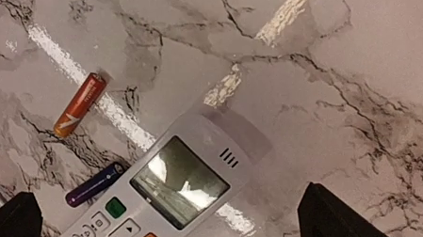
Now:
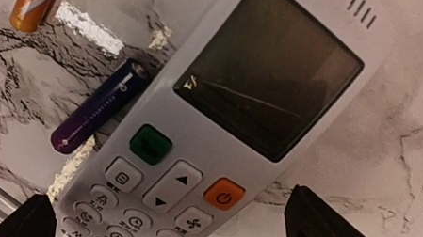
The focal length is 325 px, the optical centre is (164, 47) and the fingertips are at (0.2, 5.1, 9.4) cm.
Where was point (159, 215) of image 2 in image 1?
out of view
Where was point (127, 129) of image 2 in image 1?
[105, 198]
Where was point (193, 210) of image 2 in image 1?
out of view
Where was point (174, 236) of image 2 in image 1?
out of view
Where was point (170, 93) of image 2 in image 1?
[127, 183]
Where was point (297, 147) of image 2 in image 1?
[191, 224]
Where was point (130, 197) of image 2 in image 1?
[101, 235]
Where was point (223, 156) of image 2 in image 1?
[152, 221]
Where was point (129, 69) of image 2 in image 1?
[113, 167]
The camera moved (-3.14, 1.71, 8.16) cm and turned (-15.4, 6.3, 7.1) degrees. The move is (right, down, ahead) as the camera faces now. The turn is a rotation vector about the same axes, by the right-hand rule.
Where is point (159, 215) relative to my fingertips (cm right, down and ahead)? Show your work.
Same point in image 1: out of view, so can't triangulate
Depth ≈ 9.2 cm
Right of the camera ≈ -0.1 cm
Down from the camera ≈ 5.2 cm
From the fingertips = (right, down, depth) − fingertips = (-0.1, 5.2, 9.2) − (0.2, 5.1, 9.4) = (-0.3, 0.1, -0.2) cm
Between the fingers? yes
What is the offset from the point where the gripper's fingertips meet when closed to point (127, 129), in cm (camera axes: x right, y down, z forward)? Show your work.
Same point in image 1: (105, 198)
Lens distortion: too large to triangulate
Depth ≈ 8.7 cm
Right of the camera = (x − centre x) × depth / focal length = (127 − 164) × 8.7 / 325 = -1.0 cm
Down from the camera = (y − centre y) × depth / focal length = (129 − 47) × 8.7 / 325 = 2.2 cm
From the fingertips = (right, down, depth) − fingertips = (-1.0, 2.2, 8.7) − (0.2, 5.1, 9.4) = (-1.2, -2.9, -0.7) cm
Between the fingers? no
